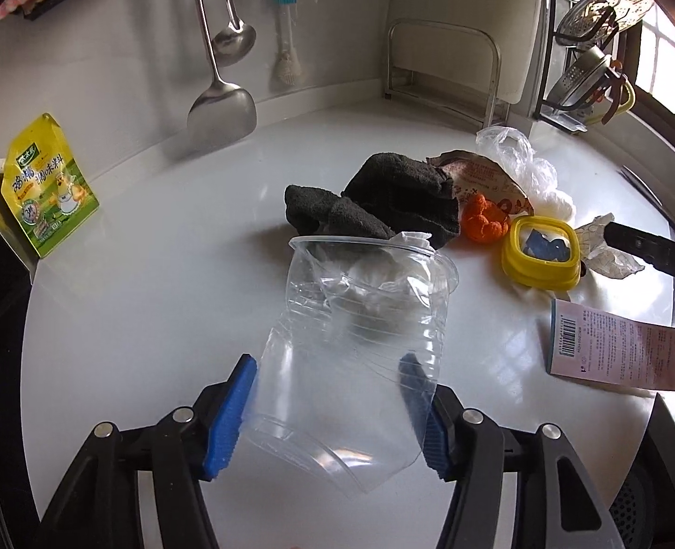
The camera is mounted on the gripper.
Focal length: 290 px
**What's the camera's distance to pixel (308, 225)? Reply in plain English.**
Looks like 7.6 inches.

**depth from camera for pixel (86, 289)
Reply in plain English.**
7.9 inches from the camera.

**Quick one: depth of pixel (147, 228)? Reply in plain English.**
9.9 inches, roughly.

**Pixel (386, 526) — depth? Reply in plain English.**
Roughly 3.9 inches from the viewpoint.

